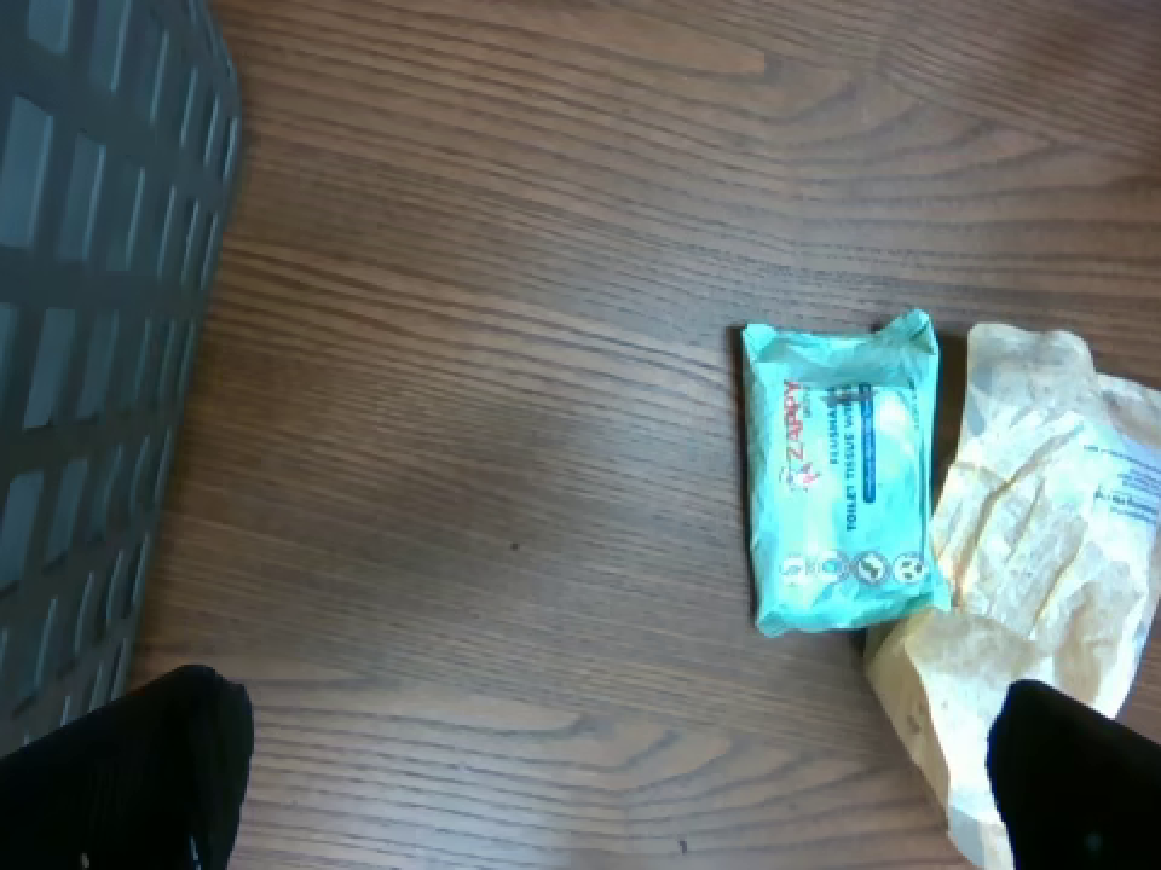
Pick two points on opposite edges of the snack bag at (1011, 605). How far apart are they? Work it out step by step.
True size ≈ 18.4 cm
Edge pixels: (936, 794), (1103, 376)
Size in the image = √((1103 − 936)² + (794 − 376)²) = 450 px
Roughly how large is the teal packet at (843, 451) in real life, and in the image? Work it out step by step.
True size ≈ 12.0 cm
Edge pixels: (838, 335), (852, 627)
Size in the image = √((852 − 838)² + (627 − 335)²) = 292 px
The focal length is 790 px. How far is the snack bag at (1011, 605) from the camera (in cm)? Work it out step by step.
Depth = focal length × true size / size in the image = 790 × 18.4 / 450 = 32.3 cm
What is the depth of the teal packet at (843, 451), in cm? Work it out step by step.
Depth = focal length × true size / size in the image = 790 × 12.0 / 292 = 32.5 cm
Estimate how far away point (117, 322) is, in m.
0.20
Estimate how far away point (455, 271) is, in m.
0.31
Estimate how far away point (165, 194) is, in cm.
22.0
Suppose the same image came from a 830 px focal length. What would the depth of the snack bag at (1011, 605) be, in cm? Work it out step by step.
Depth = focal length × true size / size in the image = 830 × 18.4 / 450 = 33.9 cm
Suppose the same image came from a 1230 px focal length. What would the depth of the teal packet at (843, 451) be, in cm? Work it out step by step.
Depth = focal length × true size / size in the image = 1230 × 12.0 / 292 = 50.5 cm
